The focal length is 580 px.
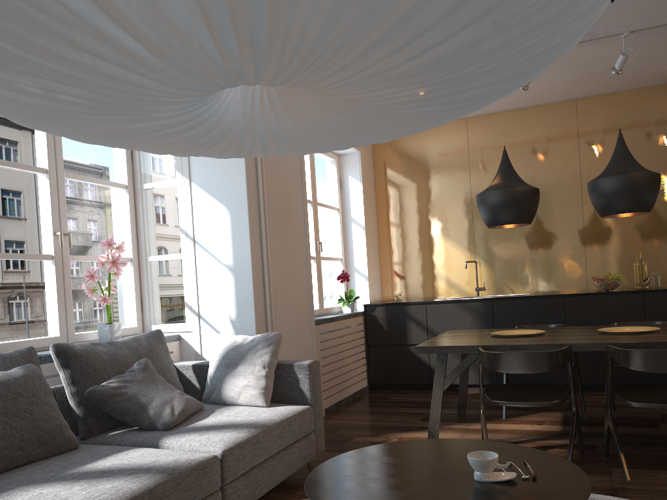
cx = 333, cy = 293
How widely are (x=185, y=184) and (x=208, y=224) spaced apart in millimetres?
343

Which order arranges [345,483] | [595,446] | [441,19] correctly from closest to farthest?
[441,19] < [345,483] < [595,446]

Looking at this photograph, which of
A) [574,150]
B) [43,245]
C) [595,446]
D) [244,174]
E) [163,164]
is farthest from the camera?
[163,164]

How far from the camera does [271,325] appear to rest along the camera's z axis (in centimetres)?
406

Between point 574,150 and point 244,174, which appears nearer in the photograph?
point 244,174

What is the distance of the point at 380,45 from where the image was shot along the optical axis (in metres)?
0.93

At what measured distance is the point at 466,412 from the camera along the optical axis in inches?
183

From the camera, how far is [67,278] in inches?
143

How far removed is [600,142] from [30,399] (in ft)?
17.7

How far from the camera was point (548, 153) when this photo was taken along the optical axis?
581cm

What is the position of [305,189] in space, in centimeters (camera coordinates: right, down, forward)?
(-23, -86, 473)

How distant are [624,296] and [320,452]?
316 cm

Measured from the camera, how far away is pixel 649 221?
5.49 metres

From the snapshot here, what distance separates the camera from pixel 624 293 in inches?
196

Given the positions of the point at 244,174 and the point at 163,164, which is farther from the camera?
the point at 163,164

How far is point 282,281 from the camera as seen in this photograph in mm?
4291

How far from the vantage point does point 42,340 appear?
343cm

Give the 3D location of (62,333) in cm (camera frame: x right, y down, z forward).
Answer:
(-168, 25, 357)

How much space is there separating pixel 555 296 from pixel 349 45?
473 centimetres

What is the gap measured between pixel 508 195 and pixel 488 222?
23cm

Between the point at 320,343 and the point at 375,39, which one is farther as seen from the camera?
the point at 320,343

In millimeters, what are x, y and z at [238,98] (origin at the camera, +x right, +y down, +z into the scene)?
(-214, -437, 1292)

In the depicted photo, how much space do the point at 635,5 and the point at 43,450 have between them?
4280mm
